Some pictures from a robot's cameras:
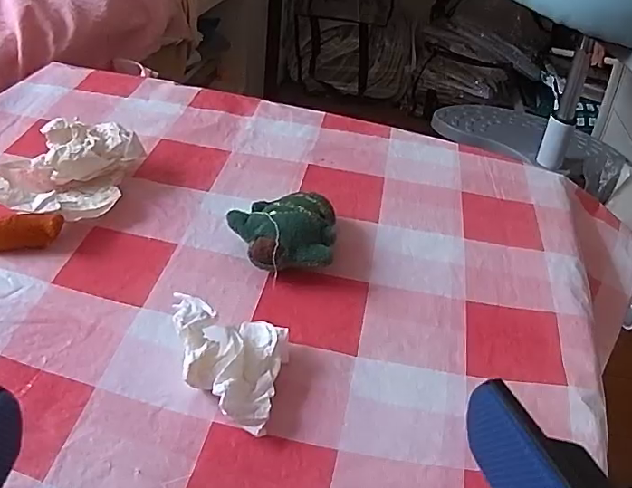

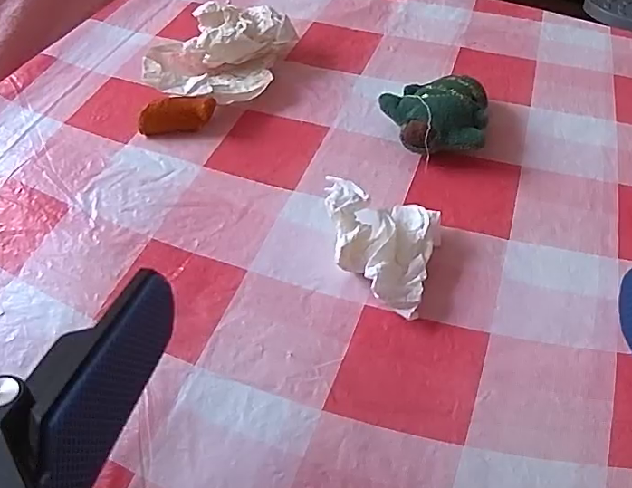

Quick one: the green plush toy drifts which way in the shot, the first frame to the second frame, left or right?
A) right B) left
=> A
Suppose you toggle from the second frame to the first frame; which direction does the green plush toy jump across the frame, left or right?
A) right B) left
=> B
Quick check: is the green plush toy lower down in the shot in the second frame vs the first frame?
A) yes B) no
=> B
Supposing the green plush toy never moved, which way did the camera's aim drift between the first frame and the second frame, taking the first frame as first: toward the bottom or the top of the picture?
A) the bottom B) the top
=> A
